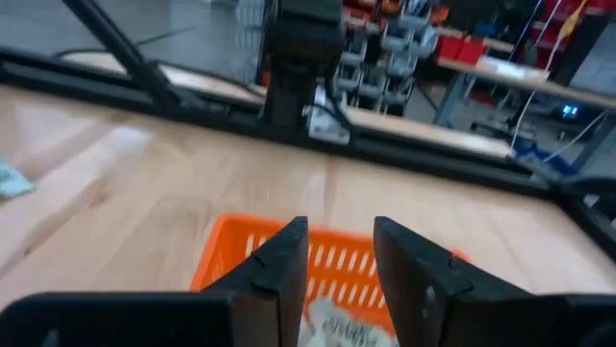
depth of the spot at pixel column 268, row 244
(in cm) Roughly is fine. About 8cm
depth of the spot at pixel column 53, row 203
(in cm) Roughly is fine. About 23cm
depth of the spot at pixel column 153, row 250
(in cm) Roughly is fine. About 22cm
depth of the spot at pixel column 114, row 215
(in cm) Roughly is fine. About 23cm
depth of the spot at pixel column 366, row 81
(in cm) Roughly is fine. About 195cm
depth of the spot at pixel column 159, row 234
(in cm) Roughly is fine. About 23cm
